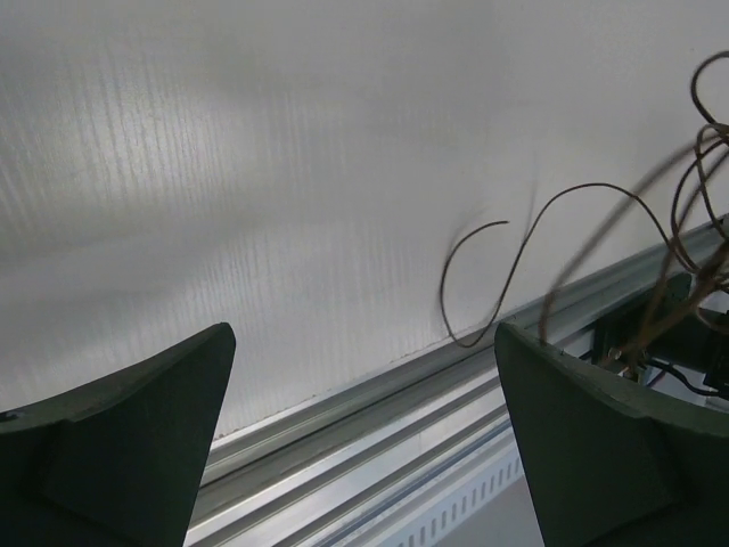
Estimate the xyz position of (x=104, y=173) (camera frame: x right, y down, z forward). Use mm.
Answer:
(-93, -38, 156)

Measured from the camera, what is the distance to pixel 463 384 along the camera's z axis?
31.4 cm

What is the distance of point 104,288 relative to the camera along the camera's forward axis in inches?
6.51

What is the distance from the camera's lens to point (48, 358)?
0.160m

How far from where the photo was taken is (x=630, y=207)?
402 mm

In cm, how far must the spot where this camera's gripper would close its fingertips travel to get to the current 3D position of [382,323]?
10.5

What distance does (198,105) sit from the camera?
0.557ft

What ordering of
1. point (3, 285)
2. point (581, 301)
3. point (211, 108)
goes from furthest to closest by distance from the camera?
point (581, 301)
point (211, 108)
point (3, 285)

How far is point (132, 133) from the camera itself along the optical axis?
15.9 cm

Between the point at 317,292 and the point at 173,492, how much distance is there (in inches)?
5.03

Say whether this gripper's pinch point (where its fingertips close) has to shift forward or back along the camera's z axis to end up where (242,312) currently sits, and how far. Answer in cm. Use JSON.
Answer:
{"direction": "forward", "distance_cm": 5.1}

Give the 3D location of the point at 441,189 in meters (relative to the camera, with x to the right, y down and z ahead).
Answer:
(0.043, -0.052, 0.256)

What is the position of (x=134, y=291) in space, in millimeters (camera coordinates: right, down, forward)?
(-90, 4, 172)

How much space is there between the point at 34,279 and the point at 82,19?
0.286 ft

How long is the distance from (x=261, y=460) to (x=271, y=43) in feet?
0.642

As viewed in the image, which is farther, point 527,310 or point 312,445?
point 527,310

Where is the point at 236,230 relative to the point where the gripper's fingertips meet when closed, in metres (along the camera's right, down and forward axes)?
(-0.054, -0.038, 0.041)

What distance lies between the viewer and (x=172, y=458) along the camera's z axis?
10.4 centimetres

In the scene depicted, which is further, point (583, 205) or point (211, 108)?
point (583, 205)

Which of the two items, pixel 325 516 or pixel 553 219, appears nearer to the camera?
pixel 325 516

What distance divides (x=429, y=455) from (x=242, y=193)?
0.220m

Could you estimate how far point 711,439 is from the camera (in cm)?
5.6

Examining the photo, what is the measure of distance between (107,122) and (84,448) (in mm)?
124

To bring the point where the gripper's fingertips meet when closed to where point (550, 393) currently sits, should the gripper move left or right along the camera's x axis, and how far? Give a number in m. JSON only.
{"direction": "right", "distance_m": 0.044}

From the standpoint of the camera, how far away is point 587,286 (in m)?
0.391

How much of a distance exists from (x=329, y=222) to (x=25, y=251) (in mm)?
120

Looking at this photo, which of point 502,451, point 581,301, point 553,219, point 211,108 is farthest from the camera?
point 581,301
